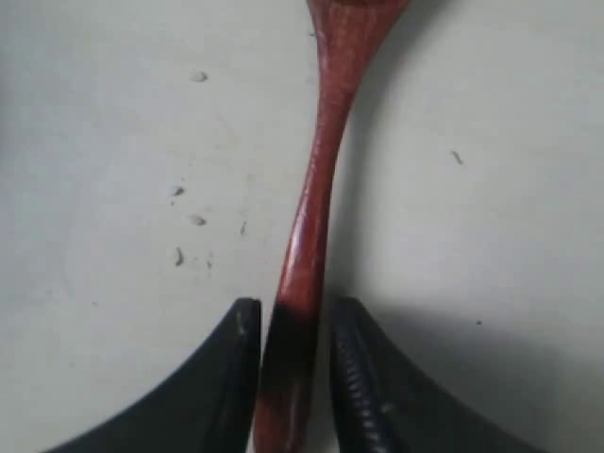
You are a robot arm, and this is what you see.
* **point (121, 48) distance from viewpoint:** 0.137 m
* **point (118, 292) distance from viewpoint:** 0.134 m
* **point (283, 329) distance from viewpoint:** 0.119 m
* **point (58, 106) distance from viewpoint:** 0.137 m
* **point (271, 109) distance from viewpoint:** 0.136 m
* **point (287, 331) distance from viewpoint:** 0.119 m
